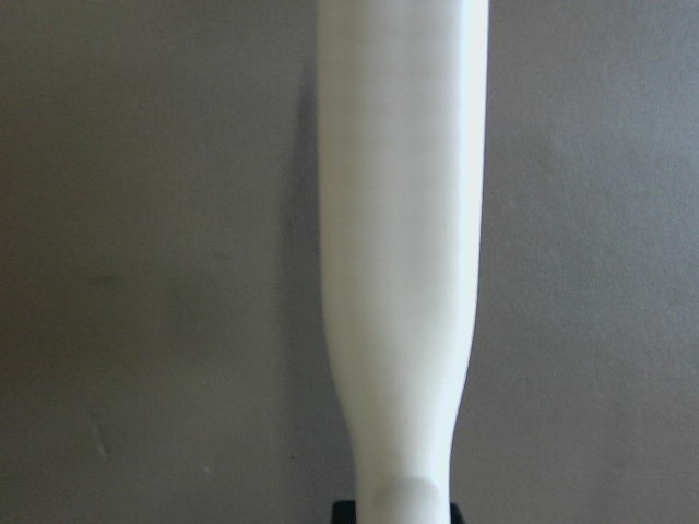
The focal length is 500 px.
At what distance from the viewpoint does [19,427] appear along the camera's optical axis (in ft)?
0.70

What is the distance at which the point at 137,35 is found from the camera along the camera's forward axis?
21.1 cm

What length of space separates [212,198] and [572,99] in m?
0.16

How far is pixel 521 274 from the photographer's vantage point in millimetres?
222

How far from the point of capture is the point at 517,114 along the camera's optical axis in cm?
22.0

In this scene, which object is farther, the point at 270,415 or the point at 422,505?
the point at 270,415

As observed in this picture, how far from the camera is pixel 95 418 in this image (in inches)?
8.43

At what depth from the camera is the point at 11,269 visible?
0.692 feet

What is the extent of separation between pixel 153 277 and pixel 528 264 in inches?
6.37

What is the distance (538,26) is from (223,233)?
163 millimetres

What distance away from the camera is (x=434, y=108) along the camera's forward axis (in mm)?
117

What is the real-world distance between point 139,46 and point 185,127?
38 millimetres

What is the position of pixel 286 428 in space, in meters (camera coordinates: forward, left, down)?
(0.219, 0.028, 0.073)

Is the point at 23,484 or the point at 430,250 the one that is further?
the point at 23,484

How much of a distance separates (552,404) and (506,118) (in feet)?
0.42

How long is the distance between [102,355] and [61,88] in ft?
0.37

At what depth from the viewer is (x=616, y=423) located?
226 millimetres

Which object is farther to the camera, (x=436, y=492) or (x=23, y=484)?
(x=23, y=484)

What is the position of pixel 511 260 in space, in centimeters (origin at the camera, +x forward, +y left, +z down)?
(22.1, -7.0, 0.0)

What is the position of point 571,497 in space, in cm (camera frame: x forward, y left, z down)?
(22.6, -9.9, 10.6)

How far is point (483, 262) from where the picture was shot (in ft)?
0.72
